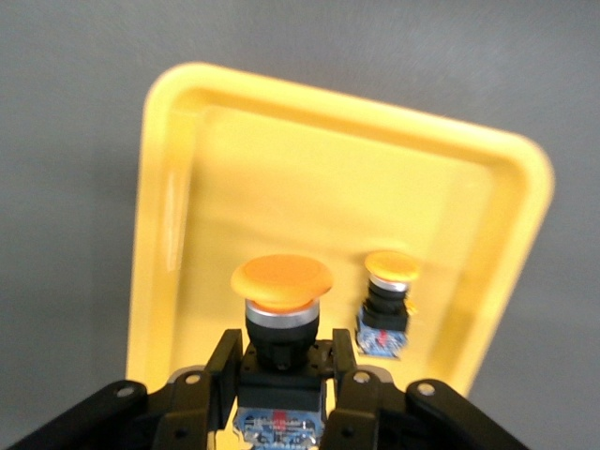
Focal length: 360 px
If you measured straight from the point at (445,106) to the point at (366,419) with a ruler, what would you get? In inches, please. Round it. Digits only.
9
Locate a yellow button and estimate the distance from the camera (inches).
(281,307), 5 inches
